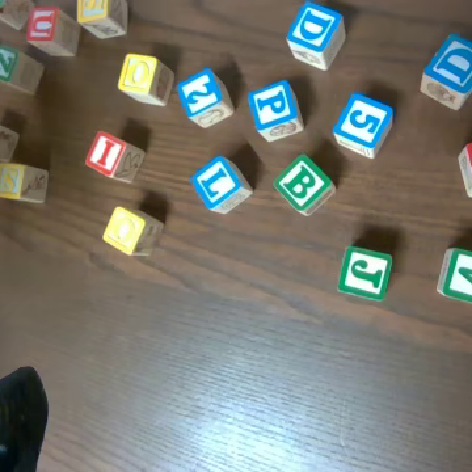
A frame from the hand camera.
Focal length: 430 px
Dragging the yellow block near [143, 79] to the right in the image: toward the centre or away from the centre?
Toward the centre
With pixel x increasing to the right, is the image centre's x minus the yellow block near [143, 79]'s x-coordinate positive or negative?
Positive
